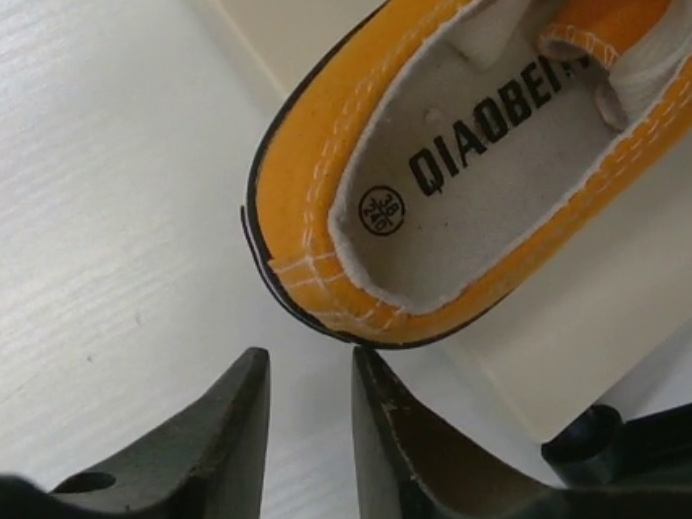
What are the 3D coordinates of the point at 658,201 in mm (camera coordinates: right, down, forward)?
(87, -16, 178)

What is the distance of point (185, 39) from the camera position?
0.18 m

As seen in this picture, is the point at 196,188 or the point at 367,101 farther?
the point at 196,188

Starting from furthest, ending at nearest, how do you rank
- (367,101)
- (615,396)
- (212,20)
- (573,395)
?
(615,396)
(573,395)
(212,20)
(367,101)

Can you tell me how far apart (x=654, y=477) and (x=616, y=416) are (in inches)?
0.73

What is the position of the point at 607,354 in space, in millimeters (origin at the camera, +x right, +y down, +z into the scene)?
(72, 26, 177)

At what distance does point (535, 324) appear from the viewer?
6.77 inches

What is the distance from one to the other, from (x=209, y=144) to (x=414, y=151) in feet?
0.23

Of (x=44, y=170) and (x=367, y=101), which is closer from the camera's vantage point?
(x=367, y=101)

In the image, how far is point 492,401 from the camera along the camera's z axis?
6.78 inches

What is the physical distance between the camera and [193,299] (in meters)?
0.18

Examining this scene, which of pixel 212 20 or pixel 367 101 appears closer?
pixel 367 101

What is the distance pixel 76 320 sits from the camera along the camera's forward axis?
174 mm

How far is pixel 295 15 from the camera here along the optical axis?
0.16 m

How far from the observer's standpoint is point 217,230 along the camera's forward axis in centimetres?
18.0

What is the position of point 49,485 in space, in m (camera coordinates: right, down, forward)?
(-0.084, 0.064, 0.174)

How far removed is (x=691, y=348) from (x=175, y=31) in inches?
7.48

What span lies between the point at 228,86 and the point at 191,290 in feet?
0.19

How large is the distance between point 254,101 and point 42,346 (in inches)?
3.59

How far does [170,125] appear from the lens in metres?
0.18

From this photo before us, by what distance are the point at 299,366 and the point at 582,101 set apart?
10.4 cm

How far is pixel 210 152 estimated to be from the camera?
0.588 ft

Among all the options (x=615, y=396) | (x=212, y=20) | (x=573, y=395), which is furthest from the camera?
(x=615, y=396)
